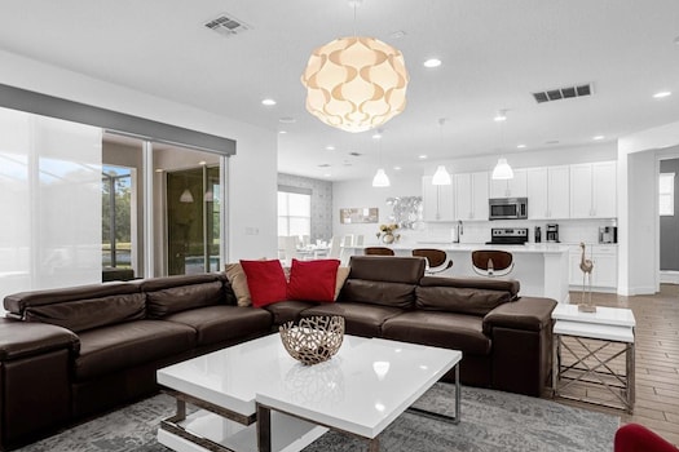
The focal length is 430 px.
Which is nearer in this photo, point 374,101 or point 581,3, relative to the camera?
point 374,101

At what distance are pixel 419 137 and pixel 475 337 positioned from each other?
4722mm

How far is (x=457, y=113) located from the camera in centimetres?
564

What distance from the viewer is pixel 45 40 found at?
11.6ft

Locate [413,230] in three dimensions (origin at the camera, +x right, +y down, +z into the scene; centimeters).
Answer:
(188, 12, 1084)

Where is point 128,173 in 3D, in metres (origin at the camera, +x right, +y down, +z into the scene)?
(-2.46, -0.61, 5.00)

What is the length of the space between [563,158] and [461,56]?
528 centimetres

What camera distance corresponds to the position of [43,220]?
13.2 feet

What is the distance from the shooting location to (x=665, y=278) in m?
8.58

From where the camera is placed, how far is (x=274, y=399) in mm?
1796

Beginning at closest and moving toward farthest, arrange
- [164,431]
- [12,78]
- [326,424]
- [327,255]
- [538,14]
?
[326,424]
[164,431]
[538,14]
[12,78]
[327,255]

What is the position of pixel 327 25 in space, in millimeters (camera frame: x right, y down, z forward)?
(-88, -1531, 3270)

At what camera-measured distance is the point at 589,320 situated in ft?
9.23

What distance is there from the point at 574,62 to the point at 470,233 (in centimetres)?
537

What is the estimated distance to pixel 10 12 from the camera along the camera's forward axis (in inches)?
122

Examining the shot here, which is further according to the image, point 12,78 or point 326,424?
point 12,78

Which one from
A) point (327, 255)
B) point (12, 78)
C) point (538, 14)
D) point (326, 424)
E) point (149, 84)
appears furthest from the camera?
point (327, 255)

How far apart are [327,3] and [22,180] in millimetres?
3179

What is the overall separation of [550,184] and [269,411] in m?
7.67

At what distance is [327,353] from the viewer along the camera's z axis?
2.26 meters

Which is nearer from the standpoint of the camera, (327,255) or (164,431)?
(164,431)

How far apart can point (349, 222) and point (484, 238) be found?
14.0 feet

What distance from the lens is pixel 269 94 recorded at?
4913mm
